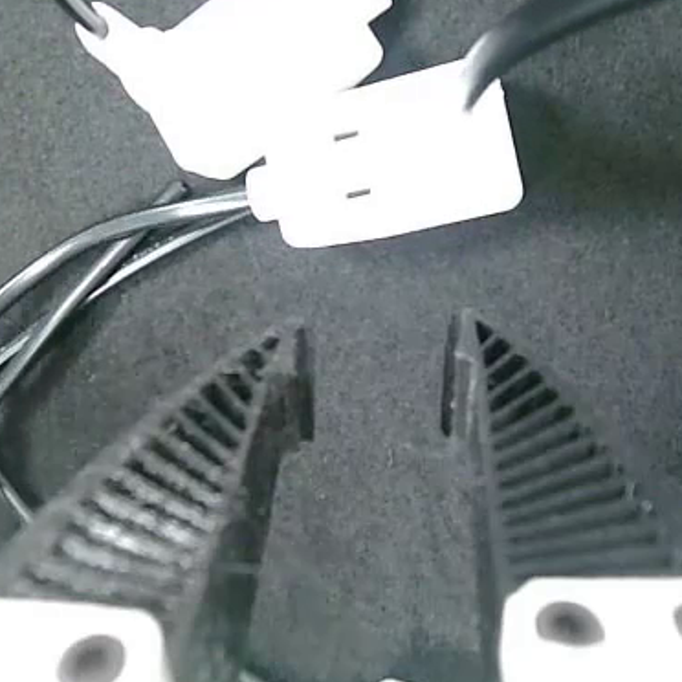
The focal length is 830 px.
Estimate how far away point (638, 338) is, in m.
0.165
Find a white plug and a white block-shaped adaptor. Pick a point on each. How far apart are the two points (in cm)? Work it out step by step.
White plug: pixel (281, 39), depth ≈ 17.2 cm
White block-shaped adaptor: pixel (387, 158), depth ≈ 15.9 cm
Difference across the image ≈ 3.4 cm
Depth difference = 17.2 − 15.9 = 1.3 cm
Distance = √(difference across the image² + depth difference²) = √(3.4² + 1.3²) = 3.6 cm
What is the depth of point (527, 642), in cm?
7.5
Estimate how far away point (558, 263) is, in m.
0.171
